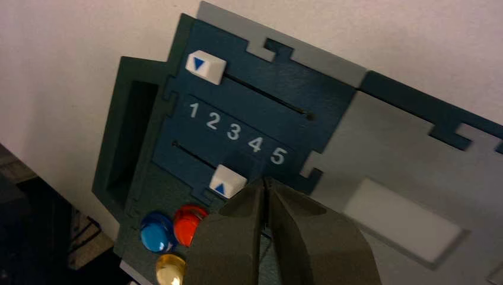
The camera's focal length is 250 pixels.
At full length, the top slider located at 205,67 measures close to 0.02 metres.
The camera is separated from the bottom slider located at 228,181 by 0.14 metres.
